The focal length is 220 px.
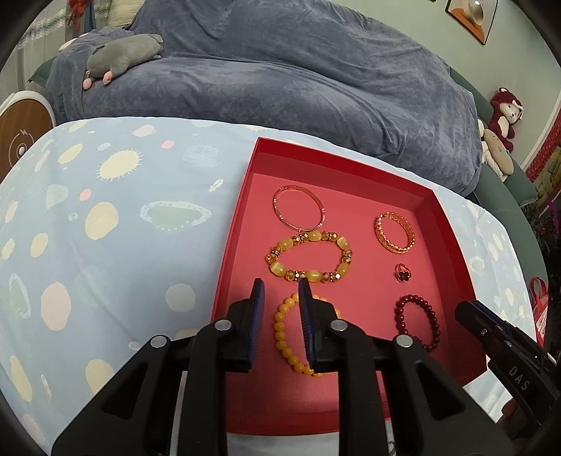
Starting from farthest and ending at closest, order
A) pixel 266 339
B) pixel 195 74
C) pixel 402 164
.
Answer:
pixel 402 164 > pixel 195 74 > pixel 266 339

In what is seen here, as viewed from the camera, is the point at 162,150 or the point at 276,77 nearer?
the point at 162,150

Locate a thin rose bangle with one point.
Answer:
(298, 210)

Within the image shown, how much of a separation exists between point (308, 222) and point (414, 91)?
1.166m

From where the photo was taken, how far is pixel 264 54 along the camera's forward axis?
2.577 ft

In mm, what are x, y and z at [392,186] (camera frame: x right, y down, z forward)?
(140, -52, 243)

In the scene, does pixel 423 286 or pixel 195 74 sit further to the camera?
pixel 195 74

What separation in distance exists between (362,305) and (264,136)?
26.1 centimetres

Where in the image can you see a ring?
(401,274)

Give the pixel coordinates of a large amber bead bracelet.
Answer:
(309, 239)

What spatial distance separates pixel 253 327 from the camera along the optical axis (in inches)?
3.26

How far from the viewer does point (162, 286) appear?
14.7cm

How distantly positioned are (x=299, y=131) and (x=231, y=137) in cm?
47.2

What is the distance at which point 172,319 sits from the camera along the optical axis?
0.441 ft

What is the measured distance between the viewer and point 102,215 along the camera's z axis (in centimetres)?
16.6

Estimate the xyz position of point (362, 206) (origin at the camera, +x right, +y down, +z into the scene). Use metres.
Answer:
(0.101, -0.027, 0.252)

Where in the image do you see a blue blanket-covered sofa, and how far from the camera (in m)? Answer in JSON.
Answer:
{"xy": [281, 77], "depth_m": 0.661}

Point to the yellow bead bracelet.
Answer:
(281, 333)

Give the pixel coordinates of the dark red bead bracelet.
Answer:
[415, 299]

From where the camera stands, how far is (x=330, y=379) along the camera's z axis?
131mm

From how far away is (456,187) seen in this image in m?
0.812

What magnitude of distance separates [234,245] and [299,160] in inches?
4.71

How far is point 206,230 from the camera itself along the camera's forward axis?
187 mm
